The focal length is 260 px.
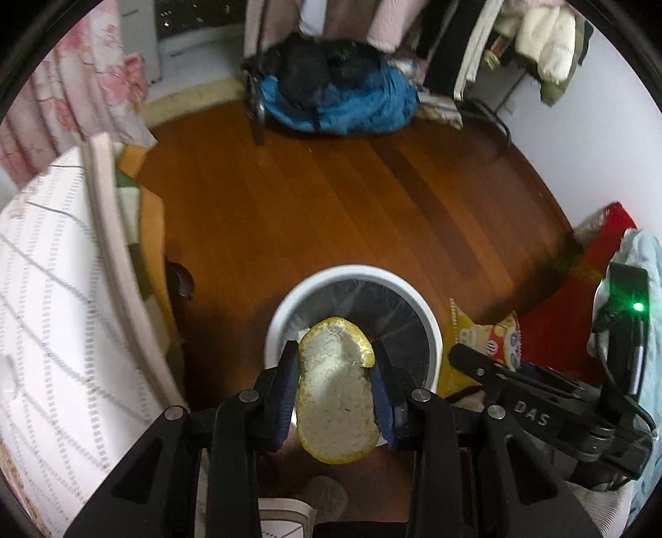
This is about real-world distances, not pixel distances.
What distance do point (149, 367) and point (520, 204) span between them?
1.450 m

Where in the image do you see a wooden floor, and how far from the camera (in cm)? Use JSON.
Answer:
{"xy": [331, 199], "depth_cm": 72.3}

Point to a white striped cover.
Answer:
(54, 298)

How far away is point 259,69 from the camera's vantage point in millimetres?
636

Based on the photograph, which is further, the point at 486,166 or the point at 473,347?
the point at 486,166

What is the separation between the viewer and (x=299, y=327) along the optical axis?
37.5cm

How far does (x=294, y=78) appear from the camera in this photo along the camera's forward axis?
0.570 metres

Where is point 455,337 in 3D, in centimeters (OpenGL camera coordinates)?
(9.9, -4.6, -18.7)

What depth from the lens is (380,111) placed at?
0.721 m

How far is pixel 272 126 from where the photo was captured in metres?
0.793

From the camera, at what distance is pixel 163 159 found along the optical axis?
0.659m

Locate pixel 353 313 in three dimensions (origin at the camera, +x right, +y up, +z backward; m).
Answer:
(0.037, -0.061, -0.471)

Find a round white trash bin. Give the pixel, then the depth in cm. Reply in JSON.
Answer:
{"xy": [430, 327], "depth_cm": 34.7}

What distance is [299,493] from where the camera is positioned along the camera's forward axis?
40.2cm

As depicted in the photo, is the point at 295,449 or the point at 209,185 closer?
the point at 295,449

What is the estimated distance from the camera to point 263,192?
68.6 centimetres

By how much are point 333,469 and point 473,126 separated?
1756 millimetres

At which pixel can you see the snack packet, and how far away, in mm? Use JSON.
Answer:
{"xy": [480, 335], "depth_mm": 174}

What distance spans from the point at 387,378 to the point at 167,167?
0.903 meters

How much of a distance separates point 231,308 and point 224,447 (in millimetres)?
552

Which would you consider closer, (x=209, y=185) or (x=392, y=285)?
(x=392, y=285)
